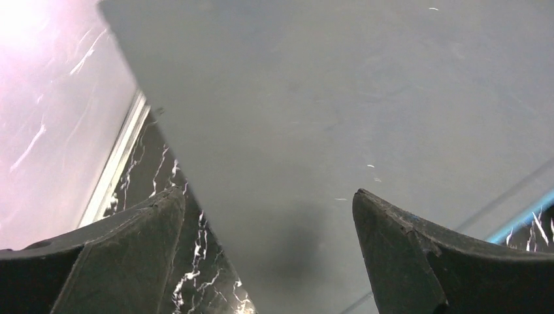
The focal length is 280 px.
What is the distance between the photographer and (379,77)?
212 millimetres

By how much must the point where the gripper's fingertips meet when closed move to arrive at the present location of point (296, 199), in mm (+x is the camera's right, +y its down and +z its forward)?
(18, 8, 33)

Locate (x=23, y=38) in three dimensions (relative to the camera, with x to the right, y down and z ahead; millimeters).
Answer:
(-243, -119, 274)

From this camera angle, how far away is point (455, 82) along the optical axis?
0.716ft

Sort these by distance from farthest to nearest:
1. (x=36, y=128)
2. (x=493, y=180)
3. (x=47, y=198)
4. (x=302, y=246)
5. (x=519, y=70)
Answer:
(x=47, y=198)
(x=36, y=128)
(x=519, y=70)
(x=493, y=180)
(x=302, y=246)

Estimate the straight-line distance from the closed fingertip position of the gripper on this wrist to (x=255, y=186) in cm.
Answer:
3.4

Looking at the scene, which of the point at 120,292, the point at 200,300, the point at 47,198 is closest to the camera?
the point at 120,292

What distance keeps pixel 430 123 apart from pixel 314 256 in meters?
0.13

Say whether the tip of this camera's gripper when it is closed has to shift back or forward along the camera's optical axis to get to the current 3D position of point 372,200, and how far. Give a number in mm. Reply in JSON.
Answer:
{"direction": "back", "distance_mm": 22}

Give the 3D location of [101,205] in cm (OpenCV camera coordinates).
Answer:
(-27.2, 7.2, 44.8)

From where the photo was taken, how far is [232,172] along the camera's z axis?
0.18 m

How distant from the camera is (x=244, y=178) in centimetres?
18.3

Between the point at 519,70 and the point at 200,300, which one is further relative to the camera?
the point at 200,300

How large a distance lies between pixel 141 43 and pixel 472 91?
0.25m

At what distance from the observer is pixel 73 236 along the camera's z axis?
0.09 metres

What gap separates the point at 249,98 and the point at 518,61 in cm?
22.4

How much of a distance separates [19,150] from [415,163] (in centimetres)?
39.4

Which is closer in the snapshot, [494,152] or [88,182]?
[494,152]

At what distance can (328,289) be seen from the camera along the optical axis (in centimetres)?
17.0

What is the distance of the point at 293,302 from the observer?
0.546ft

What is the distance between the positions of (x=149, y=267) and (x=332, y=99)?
6.15 inches

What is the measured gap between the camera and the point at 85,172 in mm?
435

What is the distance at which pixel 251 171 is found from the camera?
185 millimetres

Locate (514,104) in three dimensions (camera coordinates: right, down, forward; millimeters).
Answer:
(190, -43, 219)

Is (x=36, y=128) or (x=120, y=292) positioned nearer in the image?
(x=120, y=292)

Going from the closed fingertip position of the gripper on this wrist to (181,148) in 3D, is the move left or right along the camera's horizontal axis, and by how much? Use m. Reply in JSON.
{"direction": "left", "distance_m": 0.057}

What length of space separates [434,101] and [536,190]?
0.315ft
